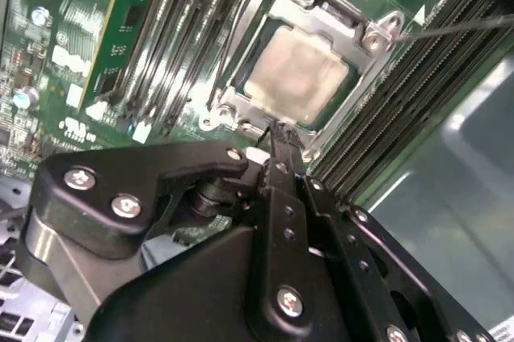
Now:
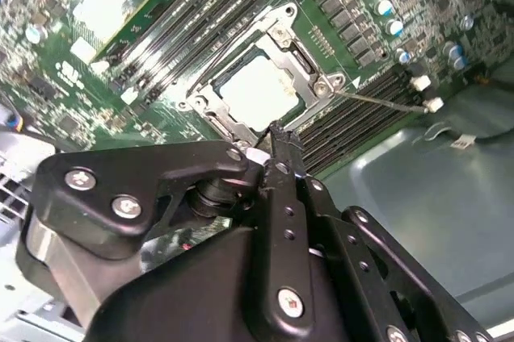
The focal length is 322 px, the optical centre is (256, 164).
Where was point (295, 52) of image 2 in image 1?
[324, 4]
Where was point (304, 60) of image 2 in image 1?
[340, 12]
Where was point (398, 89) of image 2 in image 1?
[487, 3]
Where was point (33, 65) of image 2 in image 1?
[38, 133]
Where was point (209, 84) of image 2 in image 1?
[230, 86]
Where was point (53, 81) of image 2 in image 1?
[64, 142]
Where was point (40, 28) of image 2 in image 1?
[27, 90]
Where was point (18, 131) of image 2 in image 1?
hidden
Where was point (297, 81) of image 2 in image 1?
[339, 42]
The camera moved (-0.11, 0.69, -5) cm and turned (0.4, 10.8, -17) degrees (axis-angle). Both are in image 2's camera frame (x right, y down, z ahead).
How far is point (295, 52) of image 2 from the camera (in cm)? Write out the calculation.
Match in image 1: (324, 4)
Lens distortion: small
Without the rotation = (324, 4) rotated by (-0.4, -10.8, 17) degrees = (305, 29)
Shift in y = 29 - 52 = -23 px
Pixels from centre = 29 - 164 = -135 px
Depth = (focal length * move down - pixels from centre * move ahead) / shift = (322 * 0.69 - (-135) * (-5)) / (-23) = (222.18 - 675) / (-23) = -452.82 / (-23) = 19.7 cm
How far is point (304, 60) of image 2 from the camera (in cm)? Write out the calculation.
Match in image 1: (340, 12)
Lens distortion: small
Without the rotation = (340, 12) rotated by (-0.4, -10.8, 17) degrees = (316, 42)
Shift in y = 42 - 60 = -18 px
Pixels from centre = 42 - 164 = -122 px
Depth = (focal length * move down - pixels from centre * move ahead) / shift = (322 * 0.69 - (-122) * (-5)) / (-18) = (222.18 - 610) / (-18) = -387.82 / (-18) = 21.5 cm
